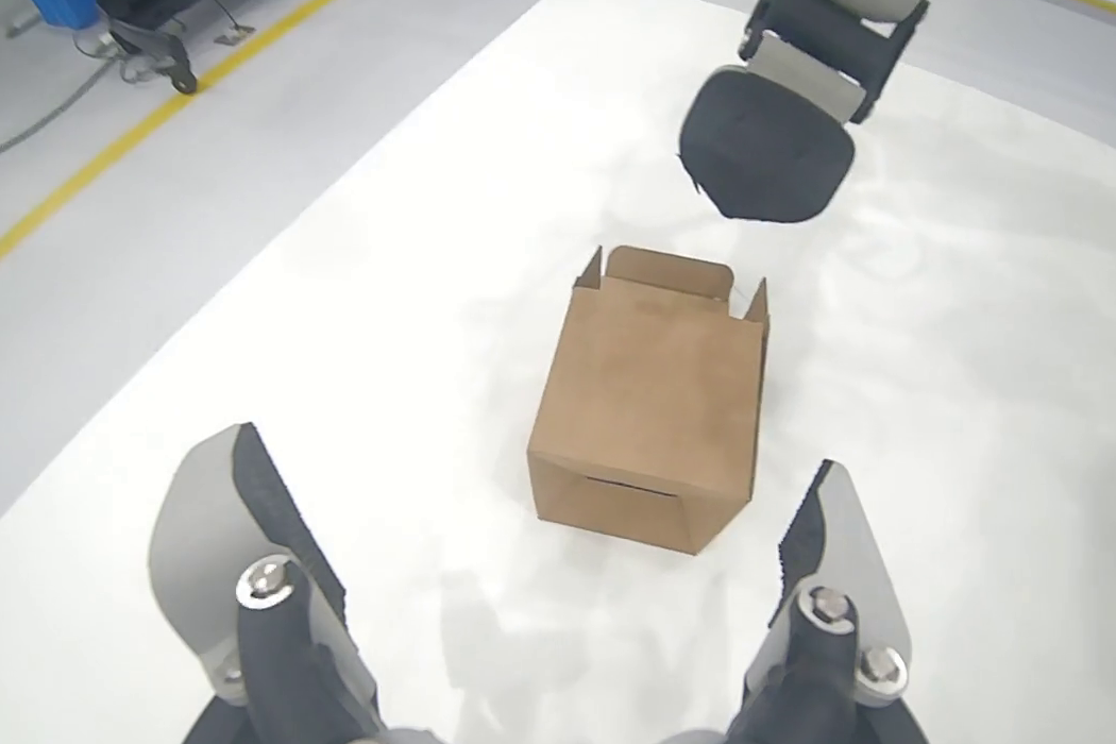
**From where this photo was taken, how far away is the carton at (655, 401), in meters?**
0.19 meters.

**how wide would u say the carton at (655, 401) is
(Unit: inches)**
3 inches.

